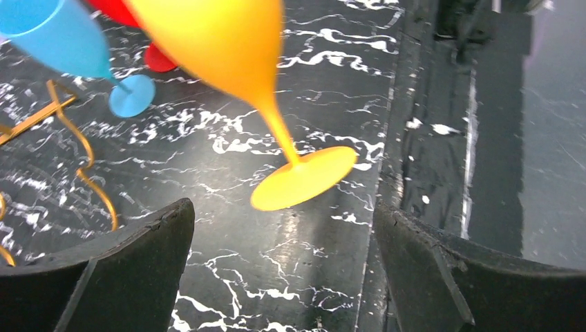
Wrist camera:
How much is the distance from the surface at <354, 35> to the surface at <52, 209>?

Roughly 48.8 cm.

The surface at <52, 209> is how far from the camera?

Roughly 41.0 cm.

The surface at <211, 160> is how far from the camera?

Roughly 39.3 cm.

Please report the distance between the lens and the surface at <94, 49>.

Roughly 34.0 cm.

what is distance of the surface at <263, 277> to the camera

Roughly 33.3 cm.

